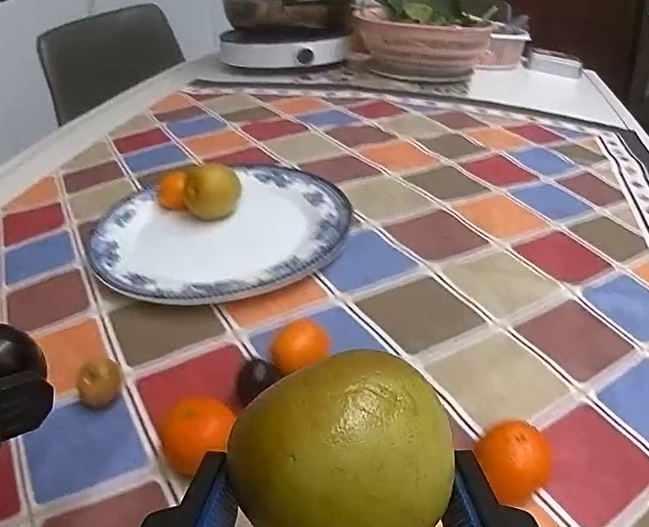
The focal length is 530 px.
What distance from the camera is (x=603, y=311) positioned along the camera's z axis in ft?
1.148

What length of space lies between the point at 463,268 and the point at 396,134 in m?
0.289

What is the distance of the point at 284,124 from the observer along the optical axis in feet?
2.180

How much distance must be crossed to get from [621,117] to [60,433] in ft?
2.976

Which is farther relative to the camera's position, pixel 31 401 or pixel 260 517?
pixel 31 401

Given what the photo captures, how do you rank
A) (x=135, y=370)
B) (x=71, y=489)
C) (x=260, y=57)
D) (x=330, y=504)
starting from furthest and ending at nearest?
(x=260, y=57)
(x=135, y=370)
(x=71, y=489)
(x=330, y=504)

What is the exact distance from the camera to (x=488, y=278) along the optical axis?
1.249 feet

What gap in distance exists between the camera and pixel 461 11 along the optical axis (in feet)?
2.914

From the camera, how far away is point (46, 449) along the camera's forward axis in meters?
0.253

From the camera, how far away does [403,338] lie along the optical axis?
32.9cm

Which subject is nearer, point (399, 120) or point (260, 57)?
point (399, 120)

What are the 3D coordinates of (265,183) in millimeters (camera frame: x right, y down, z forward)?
(-56, -76, 496)

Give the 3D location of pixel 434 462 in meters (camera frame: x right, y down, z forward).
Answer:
(0.022, 0.039, 0.099)

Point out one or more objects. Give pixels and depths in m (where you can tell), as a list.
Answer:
- green pear (345,462): 0.093 m
- plate (246,255): 0.404 m
- table (607,88)

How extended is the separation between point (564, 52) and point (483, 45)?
5.656 feet

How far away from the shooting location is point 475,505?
93 millimetres

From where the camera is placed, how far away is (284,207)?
0.463 m

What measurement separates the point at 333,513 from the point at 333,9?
2.972 ft
